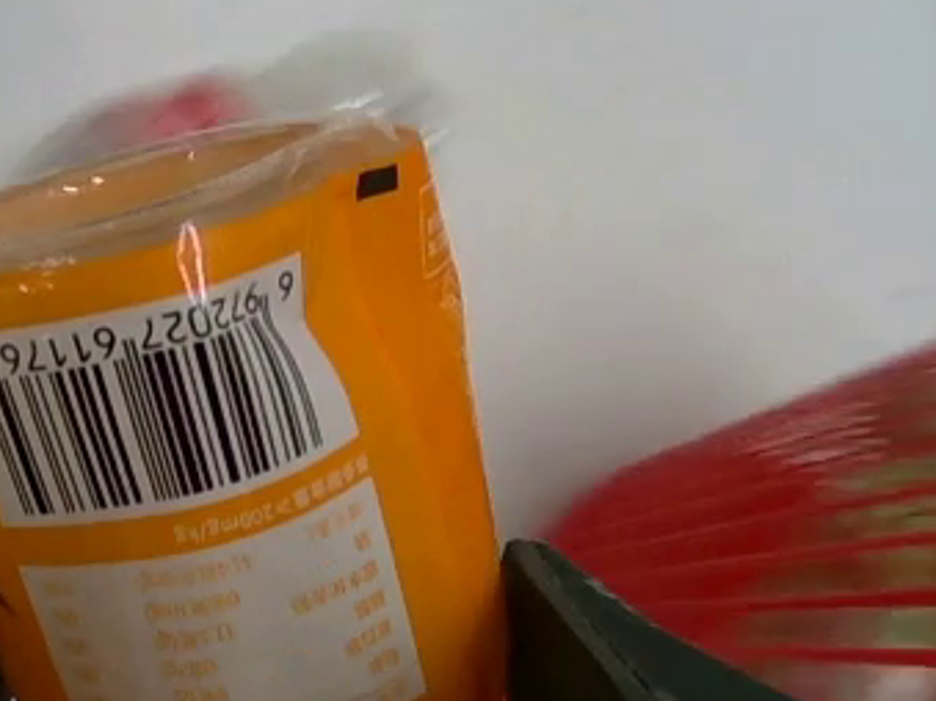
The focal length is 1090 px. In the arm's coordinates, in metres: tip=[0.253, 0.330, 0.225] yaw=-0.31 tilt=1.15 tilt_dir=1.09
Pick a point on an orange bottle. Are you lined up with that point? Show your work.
Orange bottle: at (175, 365)
Spot straight below the gripper: (261, 564)
Gap right in the image ≈ -0.026 m
Gap up in the image ≈ 0.009 m
Image right, in the arm's axes = (cos(yaw), sin(yaw)) = (cos(-0.31), sin(-0.31)) = (0.952, -0.305)
Image up, in the arm's axes = (-sin(yaw), cos(yaw)) = (0.305, 0.952)
Move = gap right × image right + gap up × image up = -0.026 × (0.952, -0.305) + 0.009 × (0.305, 0.952) = (-0.022, 0.016) m
New position = tip + move = (0.253, 0.330) + (-0.022, 0.016) = (0.231, 0.346) m
Length of the move = √((-0.022)² + 0.016²) = 0.027 m
Lined up (within 0.02 m)? 0.027 ≥ 0.02, so no
